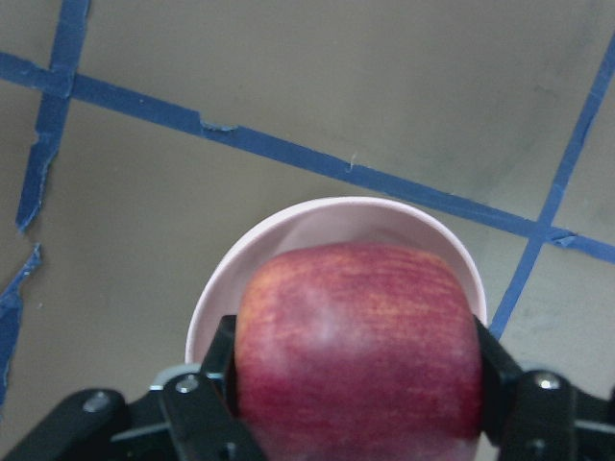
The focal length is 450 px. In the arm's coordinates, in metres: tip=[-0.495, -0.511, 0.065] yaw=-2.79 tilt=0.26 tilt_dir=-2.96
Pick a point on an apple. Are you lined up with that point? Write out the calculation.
Apple: pixel (357, 354)
Spot straight below the gripper: (347, 337)
Gap right in the picture ≈ -0.011 m, ignoring height (the point only appears right of the landing spot because of the viewpoint)
Gap up in the picture ≈ 0.019 m, ignoring height (the point only appears below the landing spot because of the viewpoint)
Picture right, in the arm's axes = (cos(yaw), sin(yaw)) = (cos(-2.79), sin(-2.79)) = (-0.939, -0.344)
Picture up, in the arm's axes = (-sin(yaw), cos(yaw)) = (0.344, -0.939)
Move = gap right × picture right + gap up × picture up = -0.011 × (-0.939, -0.344) + 0.019 × (0.344, -0.939) = (0.017, -0.014) m
Goal = tip + move = (-0.495, -0.511) + (0.017, -0.014) = (-0.478, -0.525) m
Distance to move = √(0.017² + (-0.014)²) = 0.022 m
Lined up (within 0.02 m)? 0.022 ≥ 0.02, so no
